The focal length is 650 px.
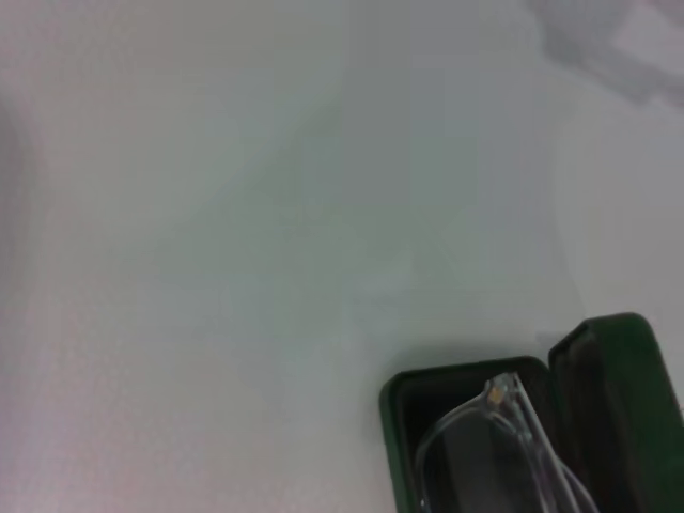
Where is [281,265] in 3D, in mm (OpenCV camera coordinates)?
(-26, 3, 252)

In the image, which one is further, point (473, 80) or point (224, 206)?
point (473, 80)

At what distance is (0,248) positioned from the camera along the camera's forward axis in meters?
0.229

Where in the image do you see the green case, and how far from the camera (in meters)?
(398, 426), 0.230 meters

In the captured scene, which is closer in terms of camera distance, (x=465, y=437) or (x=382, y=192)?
(x=465, y=437)

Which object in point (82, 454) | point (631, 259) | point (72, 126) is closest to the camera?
point (82, 454)

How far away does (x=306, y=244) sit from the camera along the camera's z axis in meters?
0.257

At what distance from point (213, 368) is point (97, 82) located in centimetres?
12.4

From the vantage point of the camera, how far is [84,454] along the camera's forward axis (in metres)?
0.213

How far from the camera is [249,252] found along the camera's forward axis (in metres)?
0.250

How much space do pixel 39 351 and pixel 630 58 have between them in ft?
1.001

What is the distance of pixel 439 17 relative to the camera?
31.4cm

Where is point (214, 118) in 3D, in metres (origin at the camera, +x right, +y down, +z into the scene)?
(-0.055, -0.058, 0.267)

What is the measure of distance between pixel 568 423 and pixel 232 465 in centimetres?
11.7

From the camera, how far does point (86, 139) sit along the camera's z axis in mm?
250

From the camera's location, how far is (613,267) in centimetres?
28.9

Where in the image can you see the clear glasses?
(502, 450)

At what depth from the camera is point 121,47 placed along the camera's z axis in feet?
0.878

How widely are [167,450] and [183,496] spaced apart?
16mm
